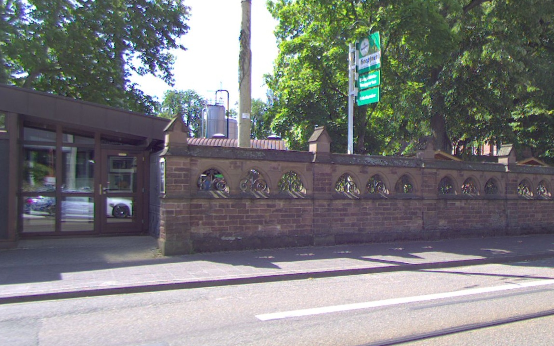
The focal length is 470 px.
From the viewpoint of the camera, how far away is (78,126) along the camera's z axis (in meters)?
12.1

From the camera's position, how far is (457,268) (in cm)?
916

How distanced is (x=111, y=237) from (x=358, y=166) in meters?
6.28

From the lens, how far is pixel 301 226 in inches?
454

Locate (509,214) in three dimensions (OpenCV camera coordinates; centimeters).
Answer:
(751, 128, 1454)

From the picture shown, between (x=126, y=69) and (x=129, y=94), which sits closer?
(x=129, y=94)

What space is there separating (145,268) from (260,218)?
10.7 ft

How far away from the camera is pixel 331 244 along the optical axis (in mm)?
11436

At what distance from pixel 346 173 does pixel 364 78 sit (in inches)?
95.3

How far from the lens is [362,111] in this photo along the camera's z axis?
1523 cm

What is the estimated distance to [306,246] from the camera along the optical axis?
11.1 meters

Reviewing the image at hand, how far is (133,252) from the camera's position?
10085mm

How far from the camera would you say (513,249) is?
11.5 m

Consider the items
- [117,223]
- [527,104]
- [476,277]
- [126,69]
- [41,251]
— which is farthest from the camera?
[126,69]

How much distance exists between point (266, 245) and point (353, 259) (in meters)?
2.32

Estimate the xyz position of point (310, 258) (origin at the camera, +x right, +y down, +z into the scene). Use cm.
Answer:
(71, 170, 980)

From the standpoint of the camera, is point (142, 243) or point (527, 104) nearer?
point (142, 243)

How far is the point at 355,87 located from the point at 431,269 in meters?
5.47

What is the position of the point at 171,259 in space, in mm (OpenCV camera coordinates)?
(-2006, 1615, 9462)

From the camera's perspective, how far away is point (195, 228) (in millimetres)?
10525

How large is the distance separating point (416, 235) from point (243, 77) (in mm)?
6261

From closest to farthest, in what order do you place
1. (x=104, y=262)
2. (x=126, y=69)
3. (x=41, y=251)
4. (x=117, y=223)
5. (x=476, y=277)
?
(x=476, y=277) → (x=104, y=262) → (x=41, y=251) → (x=117, y=223) → (x=126, y=69)

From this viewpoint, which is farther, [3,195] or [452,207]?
[452,207]
